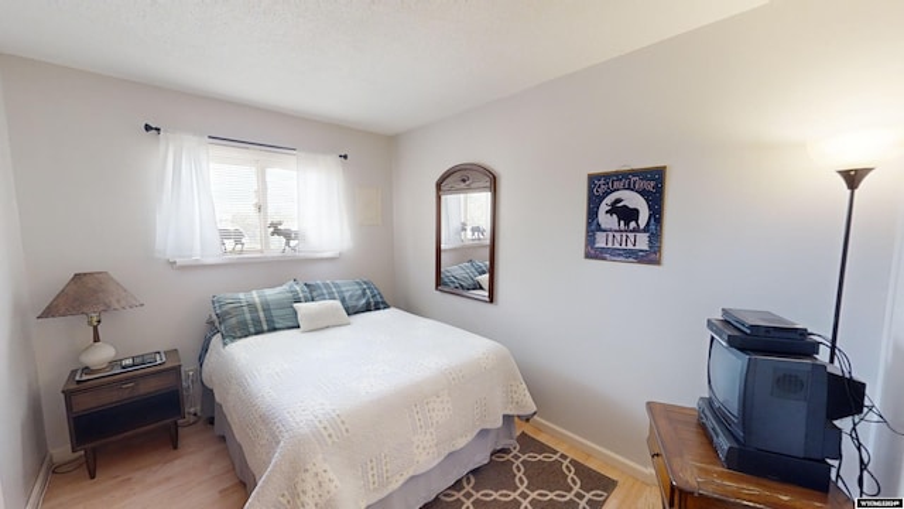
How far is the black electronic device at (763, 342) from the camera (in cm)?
105.4
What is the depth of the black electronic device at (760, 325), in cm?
106.5
